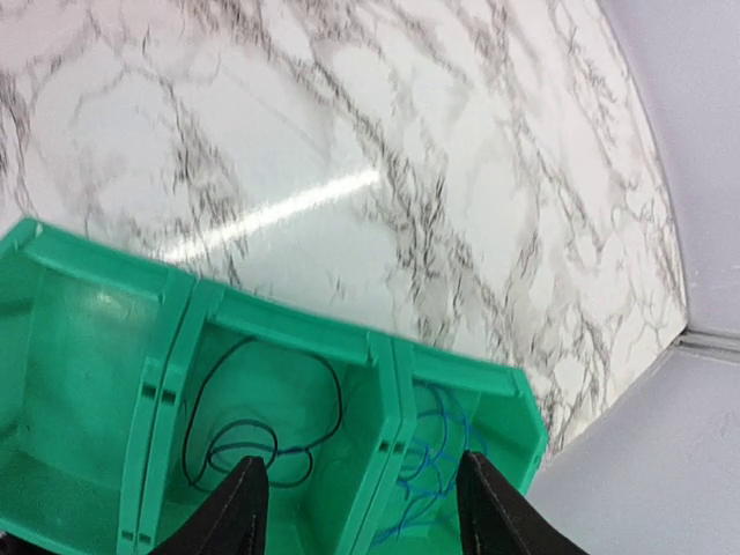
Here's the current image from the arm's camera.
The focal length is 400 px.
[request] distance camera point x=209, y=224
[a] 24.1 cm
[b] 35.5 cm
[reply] a
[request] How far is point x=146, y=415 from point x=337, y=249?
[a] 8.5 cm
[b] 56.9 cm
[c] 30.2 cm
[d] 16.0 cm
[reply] d
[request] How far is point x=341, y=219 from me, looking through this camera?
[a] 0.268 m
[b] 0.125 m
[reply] a
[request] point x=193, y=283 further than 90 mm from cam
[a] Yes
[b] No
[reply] a
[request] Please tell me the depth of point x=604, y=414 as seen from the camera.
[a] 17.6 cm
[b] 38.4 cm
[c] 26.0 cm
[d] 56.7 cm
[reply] b
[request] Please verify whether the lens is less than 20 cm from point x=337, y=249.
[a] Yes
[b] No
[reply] b
